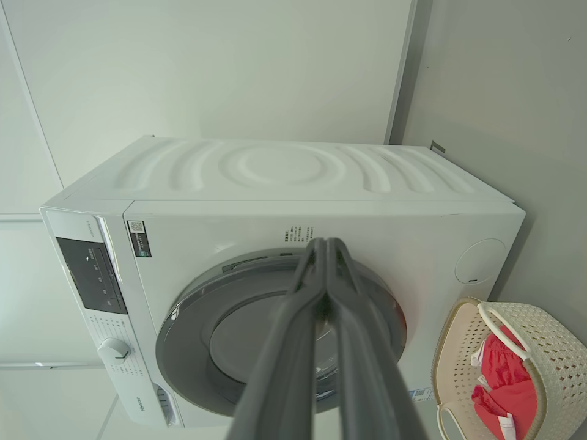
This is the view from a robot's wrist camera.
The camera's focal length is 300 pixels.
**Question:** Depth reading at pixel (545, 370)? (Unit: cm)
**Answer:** 34.9 centimetres

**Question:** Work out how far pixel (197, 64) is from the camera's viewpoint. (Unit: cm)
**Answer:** 96.4 centimetres

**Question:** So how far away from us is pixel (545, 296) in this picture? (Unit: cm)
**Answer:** 48.9 centimetres

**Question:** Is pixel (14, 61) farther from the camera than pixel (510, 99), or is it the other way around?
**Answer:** pixel (14, 61)

